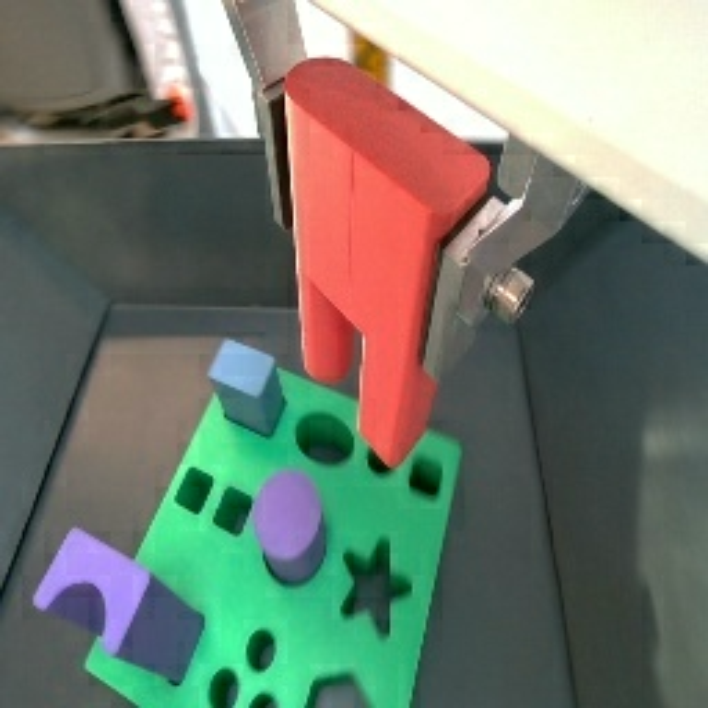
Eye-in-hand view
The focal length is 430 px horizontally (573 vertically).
So how far away from us is the green board at (421, 532) in this picture? A rough figure will do. Tell me briefly. Answer: Roughly 35 centimetres.
So how far away from us is the light blue block at (244, 383) in this picture? A rough figure will do. Tell me briefly. Answer: Roughly 36 centimetres.
So how far away from us is the purple cylinder at (291, 521) in this picture? A rough figure will do. Tell me briefly. Answer: Roughly 31 centimetres.
So how far away from us is the spot at pixel (233, 78) in this picture? A rough figure will do. Tell me briefly. Answer: Roughly 47 centimetres.
So how far away from us is the spot at pixel (507, 532) in this picture? A rough figure will do. Tell me briefly. Answer: Roughly 40 centimetres.
